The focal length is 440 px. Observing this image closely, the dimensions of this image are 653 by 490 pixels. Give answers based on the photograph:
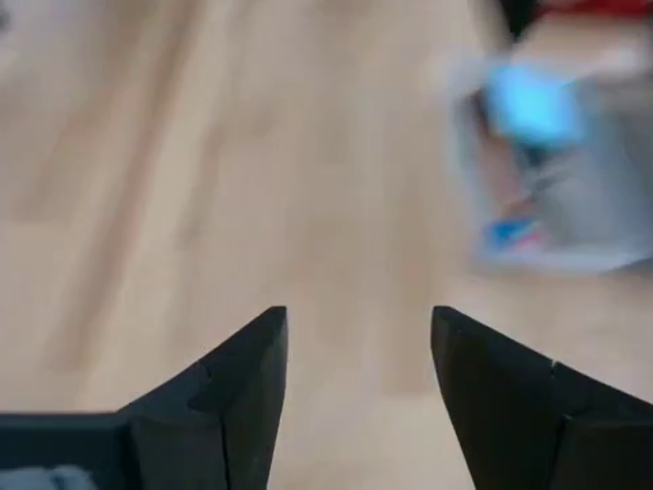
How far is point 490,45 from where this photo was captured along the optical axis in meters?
0.499

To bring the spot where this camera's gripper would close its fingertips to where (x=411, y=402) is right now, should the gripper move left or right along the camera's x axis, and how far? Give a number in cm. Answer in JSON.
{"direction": "right", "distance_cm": 4.8}

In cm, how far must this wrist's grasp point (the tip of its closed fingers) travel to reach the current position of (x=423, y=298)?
23.0

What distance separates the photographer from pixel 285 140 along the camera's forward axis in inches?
14.96

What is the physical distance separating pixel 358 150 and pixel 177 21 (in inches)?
8.92

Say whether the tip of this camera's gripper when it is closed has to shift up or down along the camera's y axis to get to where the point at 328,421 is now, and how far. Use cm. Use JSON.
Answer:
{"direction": "down", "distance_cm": 9.1}

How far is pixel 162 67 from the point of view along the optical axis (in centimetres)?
39.7

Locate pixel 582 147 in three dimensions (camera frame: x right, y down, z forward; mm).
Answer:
(237, -90, 413)

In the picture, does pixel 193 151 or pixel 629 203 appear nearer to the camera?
pixel 193 151

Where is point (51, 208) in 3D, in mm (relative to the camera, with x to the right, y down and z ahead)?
(-199, -26, 311)

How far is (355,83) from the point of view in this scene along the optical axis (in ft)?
1.410

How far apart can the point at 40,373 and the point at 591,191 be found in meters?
0.452

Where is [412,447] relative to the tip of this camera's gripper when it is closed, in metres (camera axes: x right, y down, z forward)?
(0.046, 0.108, 0.168)

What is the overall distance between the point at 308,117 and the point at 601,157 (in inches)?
10.44

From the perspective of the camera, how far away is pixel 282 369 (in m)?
0.095

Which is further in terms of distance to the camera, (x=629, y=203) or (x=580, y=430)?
(x=629, y=203)

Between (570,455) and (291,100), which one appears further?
(291,100)

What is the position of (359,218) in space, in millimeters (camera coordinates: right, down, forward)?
(26, -21, 354)

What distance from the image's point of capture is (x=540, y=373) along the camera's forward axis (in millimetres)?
71

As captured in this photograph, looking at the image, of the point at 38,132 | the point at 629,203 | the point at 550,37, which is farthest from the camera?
the point at 550,37

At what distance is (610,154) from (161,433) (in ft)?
1.639

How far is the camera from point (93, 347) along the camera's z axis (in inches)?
10.69

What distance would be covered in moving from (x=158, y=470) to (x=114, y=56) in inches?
17.27

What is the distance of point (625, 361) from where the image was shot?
0.334 meters

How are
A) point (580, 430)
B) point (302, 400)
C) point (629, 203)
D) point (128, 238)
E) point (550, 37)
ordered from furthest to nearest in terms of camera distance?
point (550, 37) → point (629, 203) → point (128, 238) → point (302, 400) → point (580, 430)

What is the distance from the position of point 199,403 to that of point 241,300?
0.248 m

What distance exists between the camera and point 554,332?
335 mm
